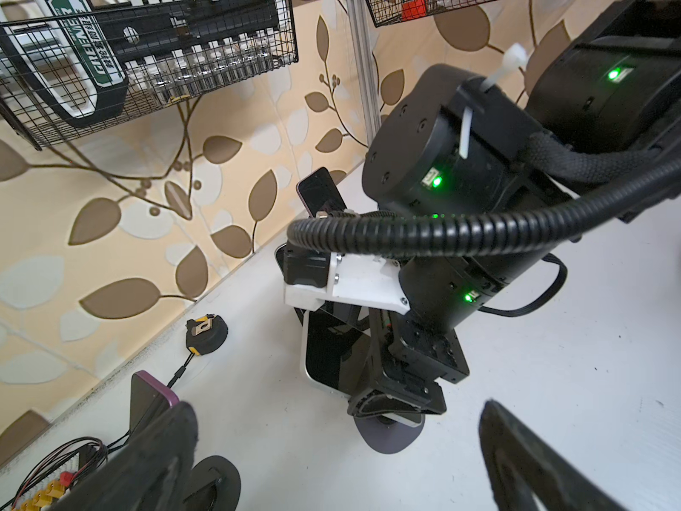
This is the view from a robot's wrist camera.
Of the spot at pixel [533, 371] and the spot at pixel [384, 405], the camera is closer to the spot at pixel [384, 405].
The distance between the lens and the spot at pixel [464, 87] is 11.7 centimetres.
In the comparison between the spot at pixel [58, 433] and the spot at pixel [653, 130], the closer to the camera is the spot at pixel [653, 130].
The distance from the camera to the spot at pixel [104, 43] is 29.9 centimetres.
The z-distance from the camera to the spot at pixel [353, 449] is 32.9 centimetres.
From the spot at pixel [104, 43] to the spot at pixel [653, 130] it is 45.1 centimetres.
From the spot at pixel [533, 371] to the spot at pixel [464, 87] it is 34.9 centimetres.
